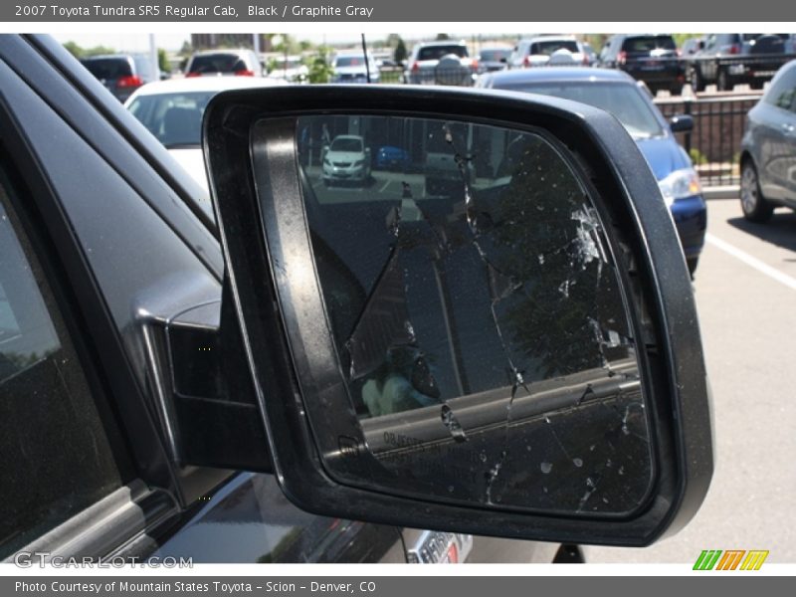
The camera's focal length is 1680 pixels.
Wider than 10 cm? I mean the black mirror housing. Yes.
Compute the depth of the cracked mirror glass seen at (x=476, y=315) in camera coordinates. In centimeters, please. 83.7
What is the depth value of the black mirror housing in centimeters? 83.3
